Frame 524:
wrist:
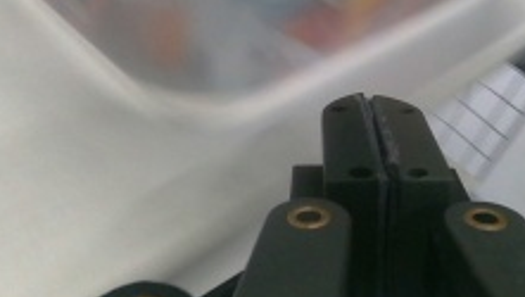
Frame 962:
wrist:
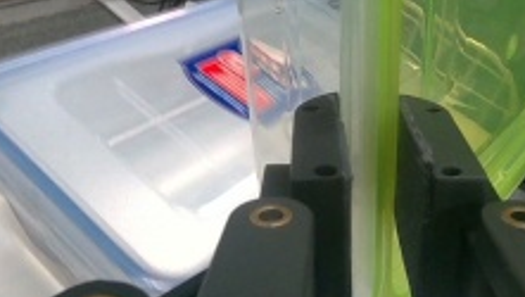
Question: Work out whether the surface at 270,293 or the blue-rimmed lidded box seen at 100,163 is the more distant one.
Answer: The blue-rimmed lidded box seen at 100,163, I'd say.

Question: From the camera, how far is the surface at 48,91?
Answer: Approximately 20.7 centimetres.

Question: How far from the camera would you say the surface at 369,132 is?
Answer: 10.3 centimetres, roughly.

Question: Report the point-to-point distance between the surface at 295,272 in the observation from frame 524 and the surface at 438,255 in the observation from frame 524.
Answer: approx 2.5 centimetres

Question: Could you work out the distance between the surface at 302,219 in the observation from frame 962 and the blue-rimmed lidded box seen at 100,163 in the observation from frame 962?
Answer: That's roughly 13.0 centimetres.

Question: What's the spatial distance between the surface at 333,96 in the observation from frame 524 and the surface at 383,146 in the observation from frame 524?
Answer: 5.9 centimetres

